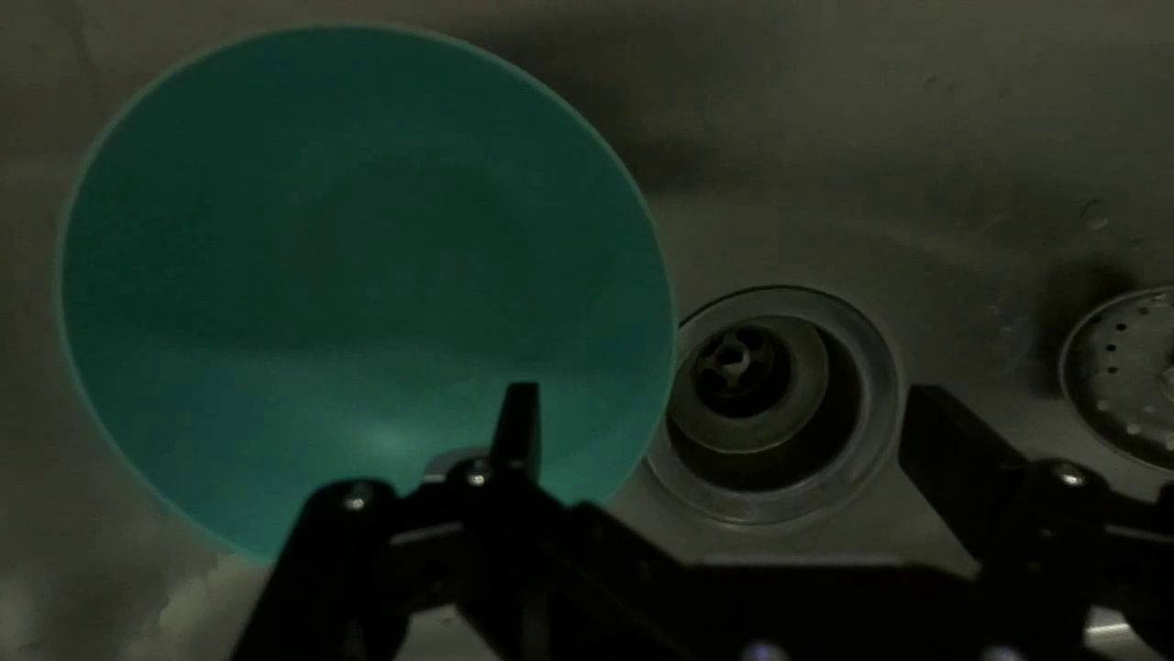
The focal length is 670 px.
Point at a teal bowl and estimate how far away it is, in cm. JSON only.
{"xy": [360, 249], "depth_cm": 23.8}
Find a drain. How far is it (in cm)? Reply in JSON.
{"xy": [772, 443], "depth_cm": 31.4}
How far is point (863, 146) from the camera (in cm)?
24.3
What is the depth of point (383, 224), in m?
0.23
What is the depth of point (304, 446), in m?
0.25
